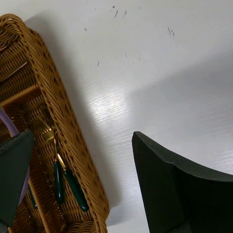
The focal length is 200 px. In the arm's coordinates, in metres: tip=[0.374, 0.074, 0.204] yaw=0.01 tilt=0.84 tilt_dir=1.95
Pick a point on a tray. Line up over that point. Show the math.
Tray: pixel (75, 142)
Going straight down, the gripper lands at: (130, 110)
Offset right in the image ~ -0.082 m
Offset up in the image ~ -0.052 m
Image right, in the arm's axes = (cos(yaw), sin(yaw)) = (cos(0.01), sin(0.01)) = (1.000, 0.010)
Image up, in the arm's axes = (-sin(yaw), cos(yaw)) = (-0.010, 1.000)
Move = offset right * image right + offset up * image up = -0.082 * (1.000, 0.010) + (-0.052) * (-0.010, 1.000) = (-0.081, -0.053) m
Target = tip + move = (0.374, 0.074) + (-0.081, -0.053) = (0.293, 0.021) m
Length of the move = sqrt((-0.081)**2 + (-0.053)**2) = 0.097 m
Already lined up (within 0.02 m)? 0.097 >= 0.02, so no
